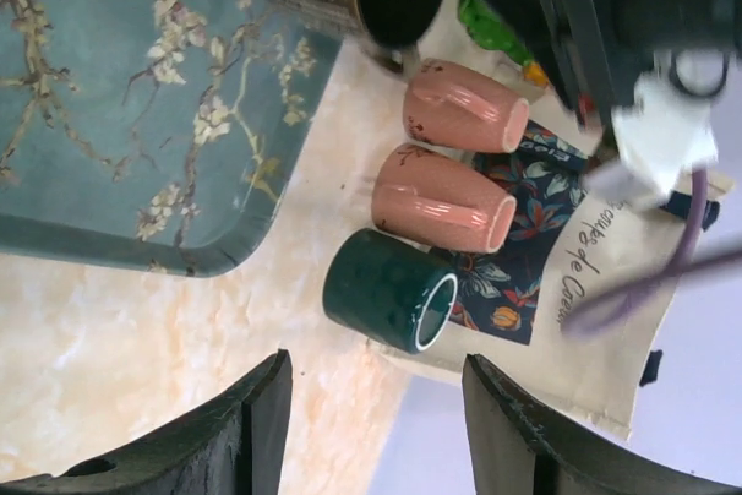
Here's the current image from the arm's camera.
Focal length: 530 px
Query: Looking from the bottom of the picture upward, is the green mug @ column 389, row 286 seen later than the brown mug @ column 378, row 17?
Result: No
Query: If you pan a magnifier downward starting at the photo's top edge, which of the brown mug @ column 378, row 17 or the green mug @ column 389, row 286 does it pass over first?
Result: The brown mug
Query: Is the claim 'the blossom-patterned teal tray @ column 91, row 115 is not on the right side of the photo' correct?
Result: Yes
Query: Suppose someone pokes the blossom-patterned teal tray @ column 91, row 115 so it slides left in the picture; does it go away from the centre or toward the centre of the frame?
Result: Away from the centre
